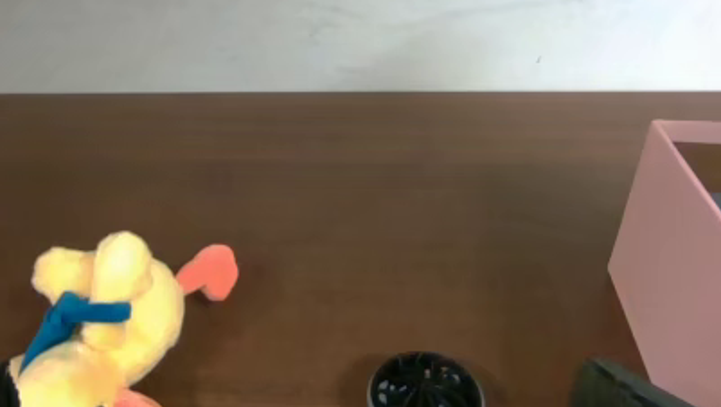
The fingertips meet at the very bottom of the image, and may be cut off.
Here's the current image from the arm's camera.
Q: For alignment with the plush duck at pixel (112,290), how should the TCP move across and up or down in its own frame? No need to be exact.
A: left: 86 mm, then down: 90 mm
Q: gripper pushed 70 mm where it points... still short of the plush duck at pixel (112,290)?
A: yep
